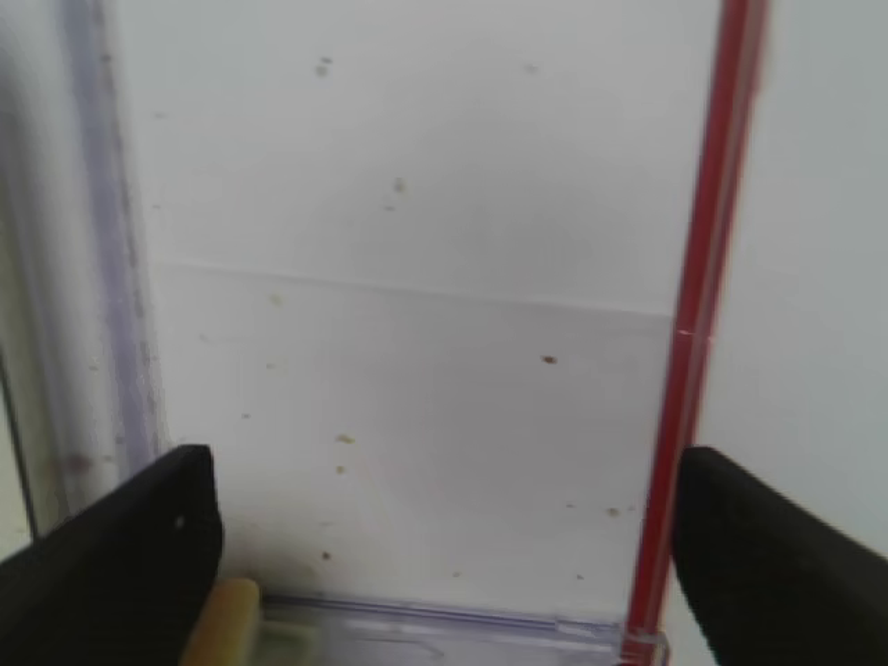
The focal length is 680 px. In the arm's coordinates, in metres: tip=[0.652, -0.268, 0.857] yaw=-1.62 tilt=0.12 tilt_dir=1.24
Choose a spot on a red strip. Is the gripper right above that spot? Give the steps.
Red strip: at (736, 70)
Where the gripper would land: (479, 328)
Error right in the picture: about 0.062 m
Error up in the picture: about 0.072 m
Picture right, in the arm's axes = (cos(yaw), sin(yaw)) = (cos(-1.62), sin(-1.62)) = (-0.049, -0.999)
Picture up, in the arm's axes = (-sin(yaw), cos(yaw)) = (0.999, -0.049)
Move = error right * picture right + error up * picture up = 0.062 * (-0.049, -0.999) + 0.072 * (0.999, -0.049) = (0.069, -0.065) m
Goal = tip + move = (0.652, -0.268) + (0.069, -0.065) = (0.721, -0.333) m
Distance to move = sqrt(0.069^2 + (-0.065)^2) = 0.095 m
Lined up (within 0.02 m)? 0.095 >= 0.02, so no
